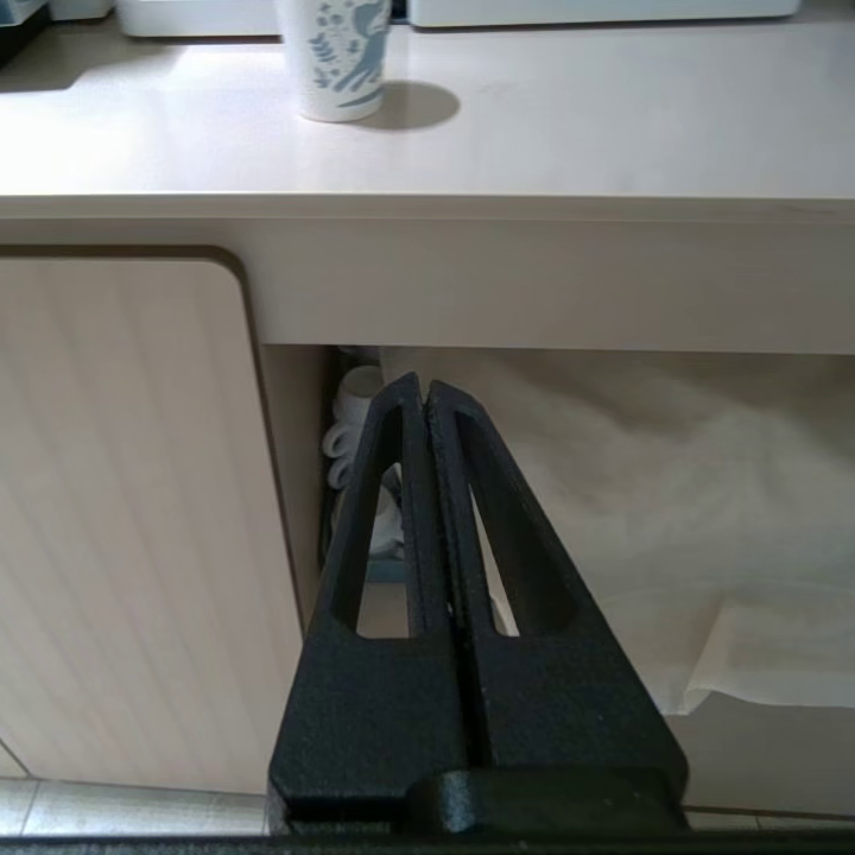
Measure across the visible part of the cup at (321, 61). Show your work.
True size ≈ 5.5 cm
Edges: (286, 61), (382, 61)
Size in the image = 382 − 286 = 96 px
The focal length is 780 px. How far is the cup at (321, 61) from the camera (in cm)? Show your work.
Distance = focal length × true size / size in the image = 780 × 5.5 / 96 = 44.7 cm
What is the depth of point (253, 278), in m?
0.452
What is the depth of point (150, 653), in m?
0.757
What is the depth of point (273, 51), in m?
0.552
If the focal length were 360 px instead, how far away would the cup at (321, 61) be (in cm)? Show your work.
Distance = focal length × true size / size in the image = 360 × 5.5 / 96 = 20.6 cm
